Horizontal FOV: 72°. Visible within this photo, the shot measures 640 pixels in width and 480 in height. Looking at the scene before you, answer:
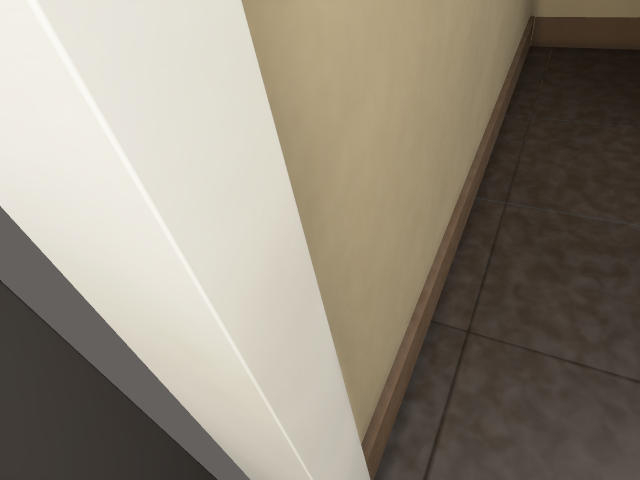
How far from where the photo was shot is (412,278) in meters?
0.88

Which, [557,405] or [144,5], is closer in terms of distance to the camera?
[144,5]

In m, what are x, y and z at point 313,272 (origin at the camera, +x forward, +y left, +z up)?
(0.321, 0.005, -0.024)

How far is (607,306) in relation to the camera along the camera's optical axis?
104.5 centimetres

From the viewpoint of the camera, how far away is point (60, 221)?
0.23 m

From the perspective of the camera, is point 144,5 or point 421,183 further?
point 421,183

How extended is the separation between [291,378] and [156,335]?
10.2cm

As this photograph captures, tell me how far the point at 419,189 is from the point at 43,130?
0.67 meters

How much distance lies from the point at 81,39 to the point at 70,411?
0.42 metres

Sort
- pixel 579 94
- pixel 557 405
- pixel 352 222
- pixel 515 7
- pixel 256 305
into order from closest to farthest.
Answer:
pixel 256 305
pixel 352 222
pixel 557 405
pixel 515 7
pixel 579 94

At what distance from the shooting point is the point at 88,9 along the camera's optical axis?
0.434ft

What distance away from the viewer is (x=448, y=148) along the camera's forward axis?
3.036 ft

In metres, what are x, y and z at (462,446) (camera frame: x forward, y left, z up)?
(0.886, -0.287, -0.416)

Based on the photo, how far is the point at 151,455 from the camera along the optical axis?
1.837 feet

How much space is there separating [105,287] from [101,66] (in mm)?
170

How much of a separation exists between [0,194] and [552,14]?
7.187 ft

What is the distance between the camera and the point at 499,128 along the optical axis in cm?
157.1

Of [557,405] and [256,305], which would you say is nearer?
[256,305]

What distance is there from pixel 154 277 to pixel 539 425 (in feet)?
3.02

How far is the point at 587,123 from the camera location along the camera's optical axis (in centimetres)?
153.3

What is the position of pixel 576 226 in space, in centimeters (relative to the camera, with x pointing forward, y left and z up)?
(122.7, -71.5, 3.8)

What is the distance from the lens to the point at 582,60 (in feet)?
5.99

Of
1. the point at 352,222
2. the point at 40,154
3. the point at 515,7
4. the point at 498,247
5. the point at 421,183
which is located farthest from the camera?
the point at 515,7
